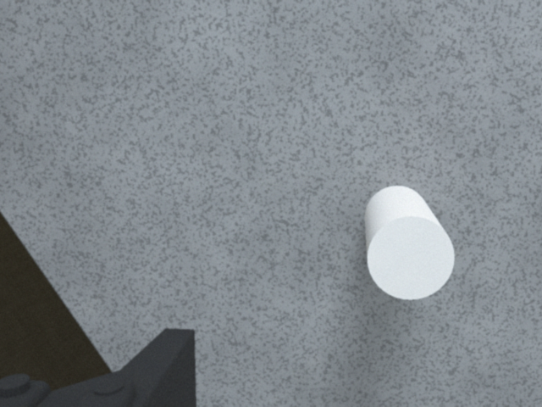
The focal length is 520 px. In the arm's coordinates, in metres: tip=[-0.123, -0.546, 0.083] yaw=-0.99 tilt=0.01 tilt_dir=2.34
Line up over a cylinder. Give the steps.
Cylinder: pixel (406, 244)
Spot straight below the gripper: (372, 243)
Error right in the image ~ 0.014 m
Error up in the image ~ 0.000 m
Image right, in the arm's axes = (cos(yaw), sin(yaw)) = (cos(-0.99), sin(-0.99)) = (0.549, -0.836)
Image up, in the arm's axes = (-sin(yaw), cos(yaw)) = (0.836, 0.549)
Move = error right * image right + error up * image up = 0.014 * (0.549, -0.836) + 0.000 * (0.836, 0.549) = (0.008, -0.012) m
Target = tip + move = (-0.123, -0.546) + (0.008, -0.012) = (-0.115, -0.558) m
Distance to move = sqrt(0.008**2 + (-0.012)**2) = 0.014 m
Lined up already (within 0.02 m)? 0.014 < 0.02, so yes
